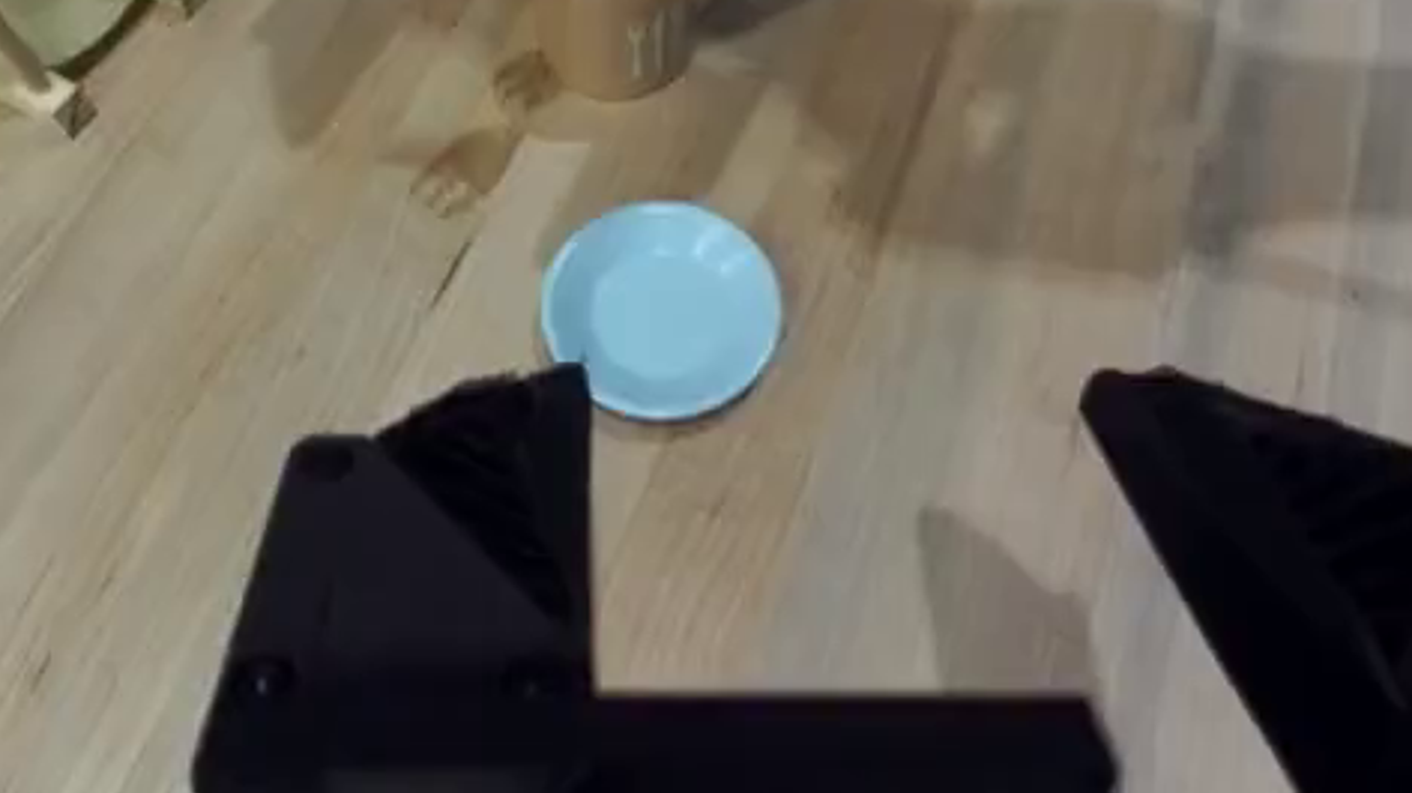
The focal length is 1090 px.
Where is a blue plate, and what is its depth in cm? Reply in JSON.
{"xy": [656, 288], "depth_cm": 36.8}
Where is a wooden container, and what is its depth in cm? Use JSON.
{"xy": [611, 13], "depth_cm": 36.8}
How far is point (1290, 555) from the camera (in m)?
0.129
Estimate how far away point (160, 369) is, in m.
0.364
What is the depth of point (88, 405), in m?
0.359
